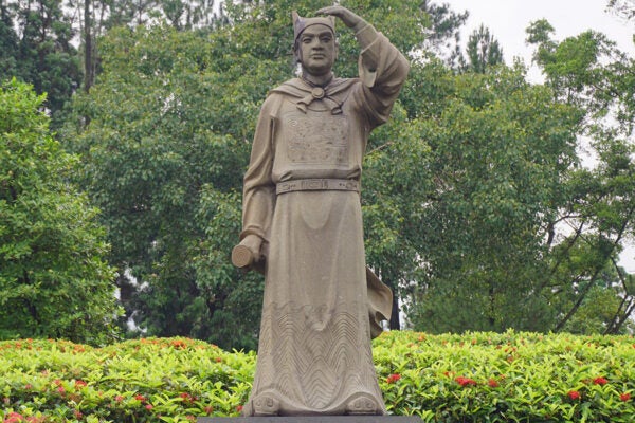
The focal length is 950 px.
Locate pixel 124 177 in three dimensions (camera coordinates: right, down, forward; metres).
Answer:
(-3.42, -0.61, 16.81)

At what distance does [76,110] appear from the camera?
19656mm

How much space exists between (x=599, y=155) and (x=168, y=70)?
9.85m

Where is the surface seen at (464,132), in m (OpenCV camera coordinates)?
(2.73, -1.47, 17.70)

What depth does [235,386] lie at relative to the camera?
25.4ft

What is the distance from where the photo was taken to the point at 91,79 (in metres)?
25.3

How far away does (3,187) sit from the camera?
13.8 m

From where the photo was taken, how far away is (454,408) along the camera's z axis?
7297 mm

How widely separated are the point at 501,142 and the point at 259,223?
12483 millimetres

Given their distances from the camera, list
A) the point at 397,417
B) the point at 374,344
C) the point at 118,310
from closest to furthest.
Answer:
the point at 397,417 < the point at 374,344 < the point at 118,310

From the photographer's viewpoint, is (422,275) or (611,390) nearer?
(611,390)

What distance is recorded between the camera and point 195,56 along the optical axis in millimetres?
19875

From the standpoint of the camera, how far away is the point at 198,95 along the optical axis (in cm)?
1736

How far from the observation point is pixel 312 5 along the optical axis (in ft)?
60.2

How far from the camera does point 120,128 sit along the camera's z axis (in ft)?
56.9

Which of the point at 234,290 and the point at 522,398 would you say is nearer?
the point at 522,398

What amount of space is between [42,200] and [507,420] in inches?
330

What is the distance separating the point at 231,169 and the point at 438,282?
430cm

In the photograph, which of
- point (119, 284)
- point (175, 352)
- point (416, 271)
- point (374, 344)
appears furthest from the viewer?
point (119, 284)

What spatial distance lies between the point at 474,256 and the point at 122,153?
6.84 metres

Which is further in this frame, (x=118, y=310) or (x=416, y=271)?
(x=416, y=271)

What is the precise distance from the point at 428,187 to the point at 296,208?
40.3ft

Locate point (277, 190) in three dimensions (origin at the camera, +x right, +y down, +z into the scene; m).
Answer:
(-0.24, -0.12, 5.63)
